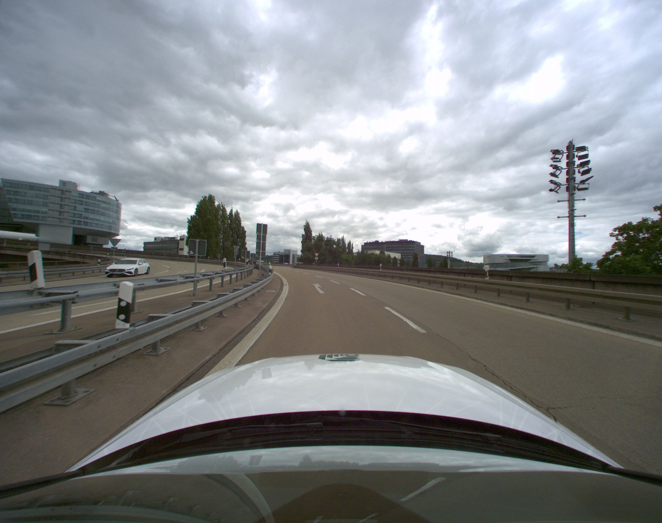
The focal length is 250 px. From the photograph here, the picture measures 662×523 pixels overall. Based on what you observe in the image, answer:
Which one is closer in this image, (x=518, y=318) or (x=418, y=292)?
(x=518, y=318)

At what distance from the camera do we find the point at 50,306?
3.90 metres

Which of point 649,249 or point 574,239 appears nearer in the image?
point 649,249

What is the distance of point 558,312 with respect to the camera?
6.74m

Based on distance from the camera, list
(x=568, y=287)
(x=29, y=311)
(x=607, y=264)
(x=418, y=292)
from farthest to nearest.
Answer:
(x=607, y=264) → (x=418, y=292) → (x=568, y=287) → (x=29, y=311)

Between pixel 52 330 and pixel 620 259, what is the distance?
2198cm

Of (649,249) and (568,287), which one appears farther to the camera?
(649,249)

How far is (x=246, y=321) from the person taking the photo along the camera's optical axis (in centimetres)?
637

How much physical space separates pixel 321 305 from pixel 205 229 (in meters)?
55.8

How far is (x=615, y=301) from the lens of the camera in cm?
568

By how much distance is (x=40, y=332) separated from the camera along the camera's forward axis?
3827 mm

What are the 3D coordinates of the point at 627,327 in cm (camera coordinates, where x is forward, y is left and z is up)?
(510, -601, -137)

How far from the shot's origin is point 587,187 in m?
23.4

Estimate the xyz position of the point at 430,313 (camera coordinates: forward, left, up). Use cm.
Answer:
(707, -270, -151)

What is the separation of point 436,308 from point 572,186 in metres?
26.0

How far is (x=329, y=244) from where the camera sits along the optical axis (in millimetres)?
57304

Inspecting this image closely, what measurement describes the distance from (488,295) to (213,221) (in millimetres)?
58563

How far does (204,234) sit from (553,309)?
196 feet

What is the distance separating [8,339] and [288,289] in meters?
10.8

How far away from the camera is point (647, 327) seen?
509 centimetres

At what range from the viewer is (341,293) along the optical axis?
12.1 m

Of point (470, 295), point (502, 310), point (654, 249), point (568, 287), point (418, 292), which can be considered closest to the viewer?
point (502, 310)

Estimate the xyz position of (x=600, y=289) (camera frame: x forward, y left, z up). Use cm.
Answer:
(718, -767, -84)
